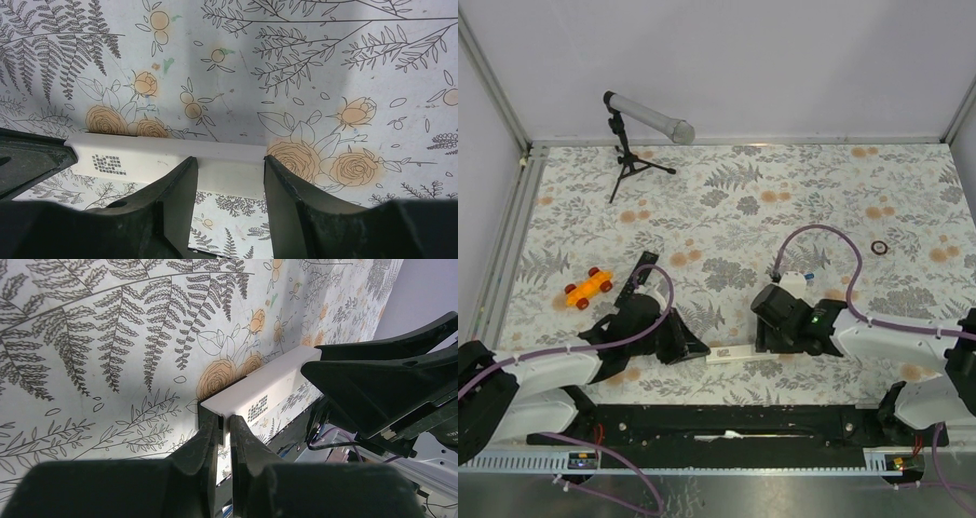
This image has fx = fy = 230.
**Question:** Within 20 mm, is the end effector aimed at the remote control at pixel (x=162, y=159)?
[A] No
[B] Yes
**Answer:** A

